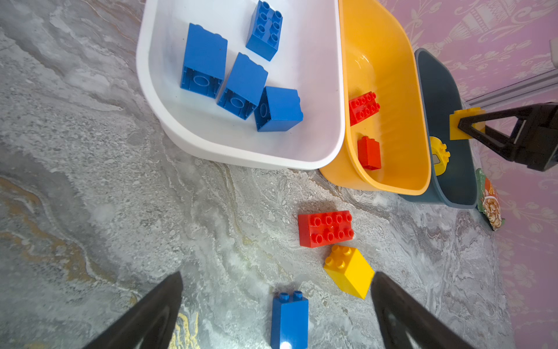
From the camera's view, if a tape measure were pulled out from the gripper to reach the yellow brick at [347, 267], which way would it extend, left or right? right
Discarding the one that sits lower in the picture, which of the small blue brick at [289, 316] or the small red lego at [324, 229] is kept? the small red lego
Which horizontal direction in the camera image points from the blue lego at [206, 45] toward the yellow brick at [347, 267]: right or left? right
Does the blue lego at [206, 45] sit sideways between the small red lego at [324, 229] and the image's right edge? no
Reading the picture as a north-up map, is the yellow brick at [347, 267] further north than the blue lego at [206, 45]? no
